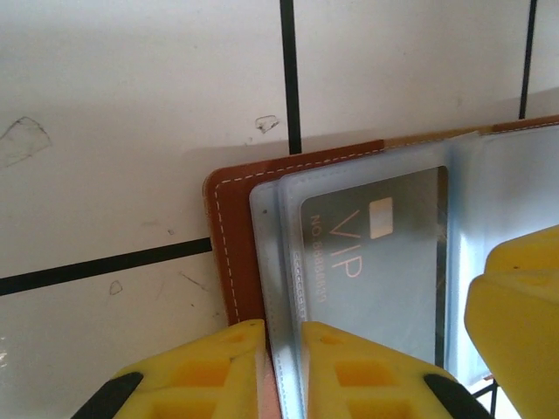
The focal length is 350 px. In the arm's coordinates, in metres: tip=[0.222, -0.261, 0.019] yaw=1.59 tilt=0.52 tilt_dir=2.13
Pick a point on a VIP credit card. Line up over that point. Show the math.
VIP credit card: at (376, 253)
Going straight down, the gripper lands at: (280, 333)
Offset right in the image ≈ 0.030 m
Offset up in the image ≈ 0.020 m
Image right, in the arm's axes = (cos(yaw), sin(yaw)) = (cos(1.59), sin(1.59)) = (-0.019, 1.000)
Image up, in the arm's axes = (-sin(yaw), cos(yaw)) = (-1.000, -0.019)
Move = offset right × image right + offset up × image up = 0.030 × (-0.019, 1.000) + 0.020 × (-1.000, -0.019) = (-0.021, 0.030) m
Target = tip + move = (0.222, -0.261) + (-0.021, 0.030) = (0.201, -0.231) m
Length of the move = √((-0.021)² + 0.030²) = 0.037 m
Lined up before the move (within 0.02 m)? 0.037 ≥ 0.02, so no
